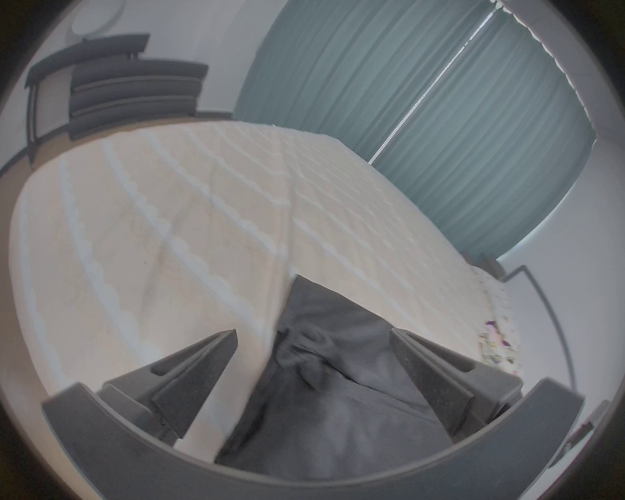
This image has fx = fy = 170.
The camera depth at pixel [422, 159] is 46 inches.
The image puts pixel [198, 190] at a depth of 7 inches.
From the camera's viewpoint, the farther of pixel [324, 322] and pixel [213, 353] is pixel [324, 322].
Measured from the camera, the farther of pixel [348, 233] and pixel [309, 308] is pixel [348, 233].
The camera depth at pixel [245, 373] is 4 inches.
